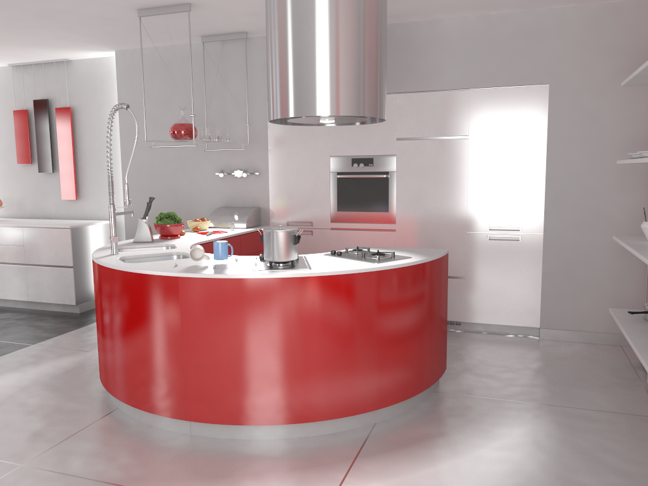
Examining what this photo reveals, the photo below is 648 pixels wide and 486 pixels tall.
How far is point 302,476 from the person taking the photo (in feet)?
8.39

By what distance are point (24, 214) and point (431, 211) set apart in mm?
4732

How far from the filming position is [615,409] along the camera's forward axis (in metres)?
3.24

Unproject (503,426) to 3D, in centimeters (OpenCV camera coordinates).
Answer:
(97, 99, 303)

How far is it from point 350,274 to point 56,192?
473cm

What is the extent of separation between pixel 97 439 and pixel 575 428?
2.54m

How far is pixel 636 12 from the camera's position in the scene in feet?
13.5

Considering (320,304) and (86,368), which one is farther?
(86,368)

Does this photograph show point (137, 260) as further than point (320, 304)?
Yes

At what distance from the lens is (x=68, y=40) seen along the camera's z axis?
5169mm

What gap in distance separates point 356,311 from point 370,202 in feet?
7.09

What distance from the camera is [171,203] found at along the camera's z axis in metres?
5.60

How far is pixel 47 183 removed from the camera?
635cm

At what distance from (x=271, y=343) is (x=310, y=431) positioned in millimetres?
536

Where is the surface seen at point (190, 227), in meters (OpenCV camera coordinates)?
(-1.16, -0.13, 4.87)

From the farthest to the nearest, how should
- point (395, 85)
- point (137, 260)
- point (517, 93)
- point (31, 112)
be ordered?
point (31, 112) > point (395, 85) > point (517, 93) > point (137, 260)

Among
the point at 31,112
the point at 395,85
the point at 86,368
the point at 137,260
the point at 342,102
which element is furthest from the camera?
the point at 31,112

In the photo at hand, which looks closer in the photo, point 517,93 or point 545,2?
point 545,2

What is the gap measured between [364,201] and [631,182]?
210cm

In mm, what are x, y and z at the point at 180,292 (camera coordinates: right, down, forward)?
(-727, 249, 2847)

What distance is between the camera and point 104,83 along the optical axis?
5938mm

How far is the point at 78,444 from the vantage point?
2.89 m

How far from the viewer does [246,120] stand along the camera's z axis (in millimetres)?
5224
